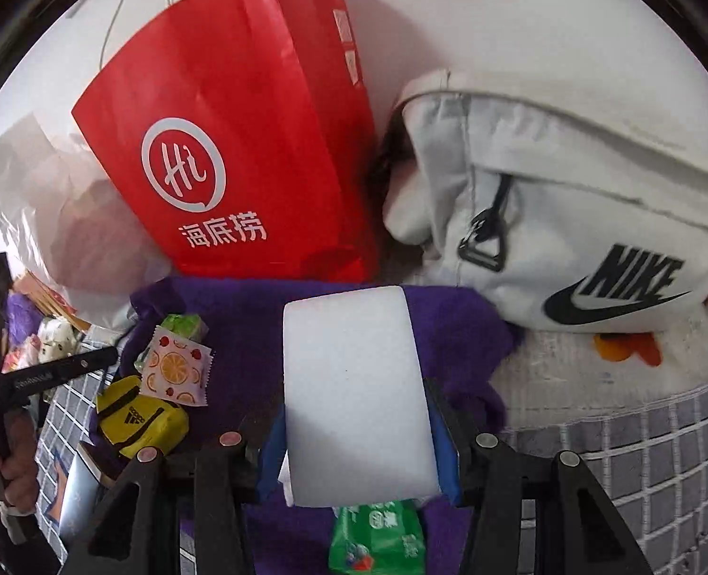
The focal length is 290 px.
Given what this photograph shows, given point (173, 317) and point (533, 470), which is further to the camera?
point (173, 317)

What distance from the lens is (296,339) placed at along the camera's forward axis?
10.8cm

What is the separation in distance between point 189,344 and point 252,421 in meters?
0.187

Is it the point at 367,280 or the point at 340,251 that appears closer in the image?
the point at 340,251

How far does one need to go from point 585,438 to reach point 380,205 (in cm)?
23.9

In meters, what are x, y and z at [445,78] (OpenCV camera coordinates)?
(0.049, -0.116, 0.124)

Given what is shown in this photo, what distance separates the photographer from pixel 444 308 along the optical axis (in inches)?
7.56

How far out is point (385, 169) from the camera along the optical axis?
230mm

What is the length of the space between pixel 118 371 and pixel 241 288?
0.553 feet

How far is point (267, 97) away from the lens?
132 mm

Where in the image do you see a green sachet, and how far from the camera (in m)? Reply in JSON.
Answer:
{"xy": [377, 541], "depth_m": 0.114}

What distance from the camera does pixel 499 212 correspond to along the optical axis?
155 mm

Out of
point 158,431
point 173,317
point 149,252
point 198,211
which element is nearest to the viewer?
point 158,431

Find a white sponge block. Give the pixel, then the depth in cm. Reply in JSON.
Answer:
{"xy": [353, 390], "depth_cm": 9.5}

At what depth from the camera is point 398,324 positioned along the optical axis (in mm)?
107

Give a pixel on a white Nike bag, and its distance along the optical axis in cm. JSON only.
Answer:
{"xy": [566, 223], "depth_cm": 13.2}

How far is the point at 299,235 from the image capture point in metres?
0.207

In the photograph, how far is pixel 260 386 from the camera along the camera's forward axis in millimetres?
213

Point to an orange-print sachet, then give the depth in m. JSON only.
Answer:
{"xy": [176, 366], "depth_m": 0.210}

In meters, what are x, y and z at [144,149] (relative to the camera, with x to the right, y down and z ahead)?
(-0.159, -0.109, 0.162)

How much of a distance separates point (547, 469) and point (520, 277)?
0.435ft
